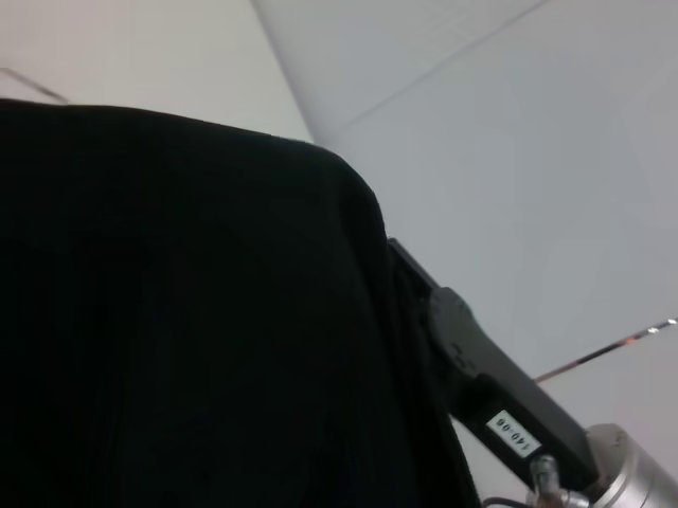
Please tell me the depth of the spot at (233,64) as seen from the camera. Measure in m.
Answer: 0.631m
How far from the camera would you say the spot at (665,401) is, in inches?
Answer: 22.1in
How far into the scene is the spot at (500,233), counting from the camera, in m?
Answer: 0.641m
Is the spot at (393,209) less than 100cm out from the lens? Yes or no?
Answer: yes
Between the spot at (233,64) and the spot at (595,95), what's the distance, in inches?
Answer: 13.7in
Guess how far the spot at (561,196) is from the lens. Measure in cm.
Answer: 62.1cm
